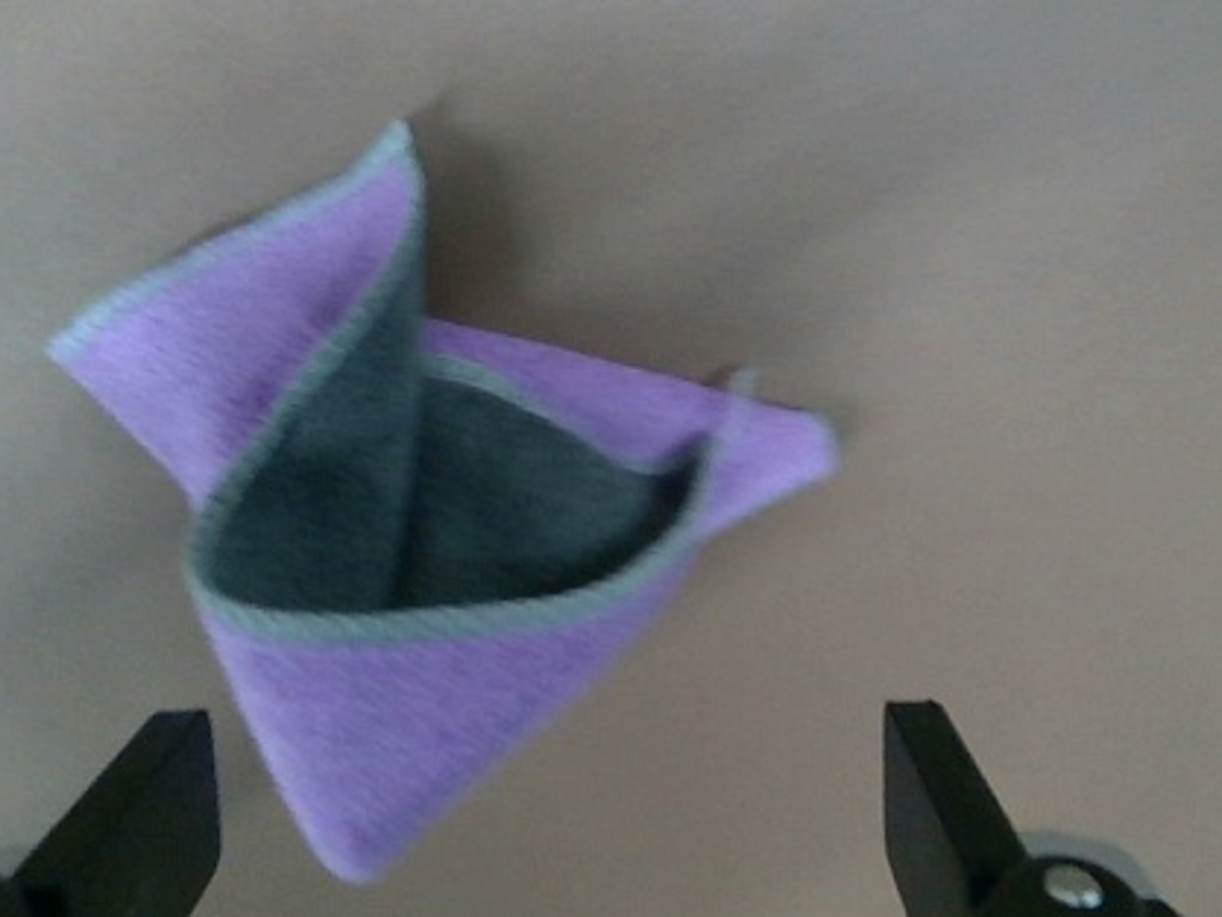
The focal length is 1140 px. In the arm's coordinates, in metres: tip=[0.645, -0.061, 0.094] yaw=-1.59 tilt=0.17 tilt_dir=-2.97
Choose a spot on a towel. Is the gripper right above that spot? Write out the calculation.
Towel: at (443, 511)
Going straight down, the gripper lands at: (561, 589)
Error right in the image ~ -0.027 m
Error up in the image ~ -0.011 m (measured parallel to the ground, though from here the point appears above the landing spot)
Image right, in the arm's axes = (cos(yaw), sin(yaw)) = (cos(-1.59), sin(-1.59)) = (-0.019, -1.000)
Image up, in the arm's axes = (-sin(yaw), cos(yaw)) = (1.000, -0.019)
Move = error right * image right + error up * image up = -0.027 * (-0.019, -1.000) + (-0.011) * (1.000, -0.019) = (-0.010, 0.027) m
Goal = tip + move = (0.645, -0.061) + (-0.010, 0.027) = (0.635, -0.034) m
Length of the move = sqrt((-0.010)**2 + 0.027**2) = 0.029 m
Lined up (within 0.02 m)? 0.029 >= 0.02, so no
